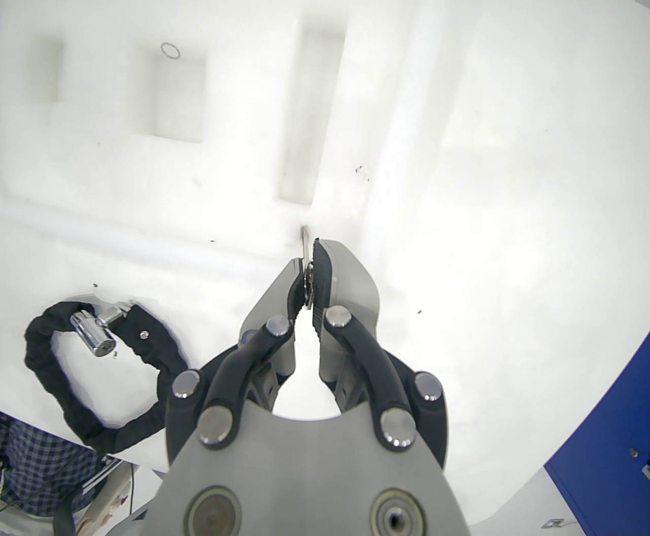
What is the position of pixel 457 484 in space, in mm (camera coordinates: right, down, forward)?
(189, 304, 296)

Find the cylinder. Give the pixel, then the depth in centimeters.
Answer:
(94, 332), 20.5 centimeters

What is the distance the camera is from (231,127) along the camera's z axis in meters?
0.151

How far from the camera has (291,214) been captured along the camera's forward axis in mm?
166

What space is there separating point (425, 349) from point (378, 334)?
5.0 centimetres

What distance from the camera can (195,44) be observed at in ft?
0.450

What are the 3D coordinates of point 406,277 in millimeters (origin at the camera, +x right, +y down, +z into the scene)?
(77, 17, 208)

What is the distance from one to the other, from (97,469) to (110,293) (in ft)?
2.431

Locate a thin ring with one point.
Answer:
(169, 49)

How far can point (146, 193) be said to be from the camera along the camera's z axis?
0.543 feet

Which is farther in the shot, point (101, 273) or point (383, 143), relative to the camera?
point (101, 273)

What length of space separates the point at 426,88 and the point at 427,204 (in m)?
0.079

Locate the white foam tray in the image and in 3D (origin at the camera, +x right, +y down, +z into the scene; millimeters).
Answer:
[245, 167], at (-48, -59, 158)

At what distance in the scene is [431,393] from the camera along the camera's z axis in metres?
0.069

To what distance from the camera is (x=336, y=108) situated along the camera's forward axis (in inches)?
5.65

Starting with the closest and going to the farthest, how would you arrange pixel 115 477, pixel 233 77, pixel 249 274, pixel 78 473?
pixel 233 77 → pixel 249 274 → pixel 78 473 → pixel 115 477

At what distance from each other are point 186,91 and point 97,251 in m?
0.172

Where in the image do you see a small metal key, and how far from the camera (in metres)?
(305, 240), 0.172 metres

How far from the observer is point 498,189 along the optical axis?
0.584ft

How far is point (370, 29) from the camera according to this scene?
129mm

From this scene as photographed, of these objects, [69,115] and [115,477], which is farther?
[115,477]
